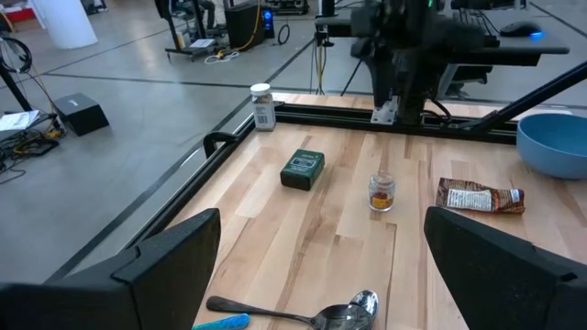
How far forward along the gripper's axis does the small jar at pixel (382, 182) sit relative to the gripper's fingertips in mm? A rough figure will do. 324 mm.
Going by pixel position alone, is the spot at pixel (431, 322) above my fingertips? No.
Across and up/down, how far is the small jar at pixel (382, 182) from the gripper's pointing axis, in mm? 120 mm right and 121 mm down.
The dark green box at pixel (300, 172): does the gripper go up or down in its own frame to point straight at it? Down.
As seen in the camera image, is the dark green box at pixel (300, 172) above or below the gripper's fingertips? Above.
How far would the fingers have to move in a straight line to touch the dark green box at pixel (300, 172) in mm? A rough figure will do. 423 mm.
